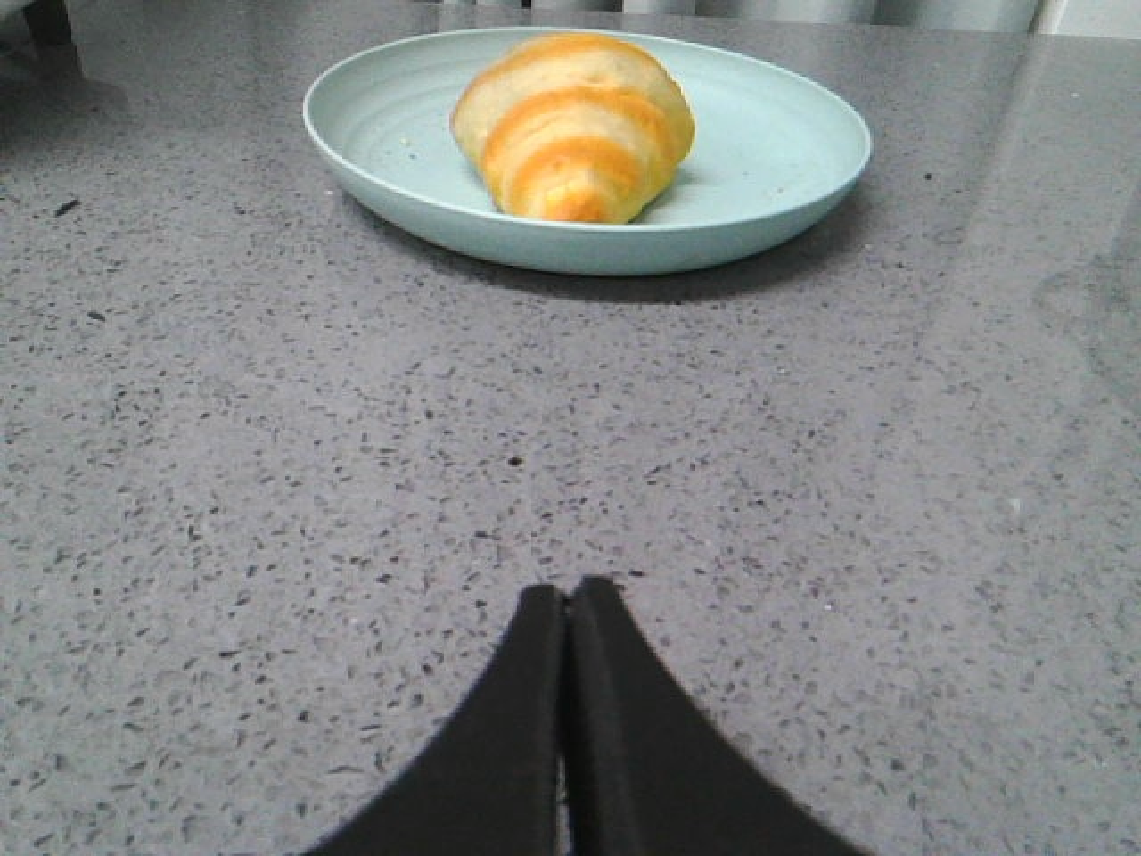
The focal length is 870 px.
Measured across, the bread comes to 7 cm.
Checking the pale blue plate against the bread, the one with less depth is the bread.
